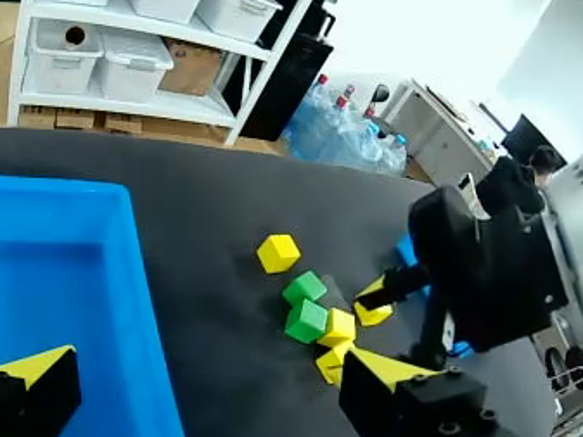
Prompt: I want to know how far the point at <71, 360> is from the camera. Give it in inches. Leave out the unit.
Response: 3.6

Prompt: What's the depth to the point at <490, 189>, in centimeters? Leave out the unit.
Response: 169.6

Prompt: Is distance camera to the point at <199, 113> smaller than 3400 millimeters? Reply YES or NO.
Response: YES

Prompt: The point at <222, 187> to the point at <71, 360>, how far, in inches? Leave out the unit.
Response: 14.8

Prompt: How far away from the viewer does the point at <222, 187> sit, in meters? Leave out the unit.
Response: 0.458

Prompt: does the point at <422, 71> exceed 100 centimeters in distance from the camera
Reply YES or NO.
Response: YES

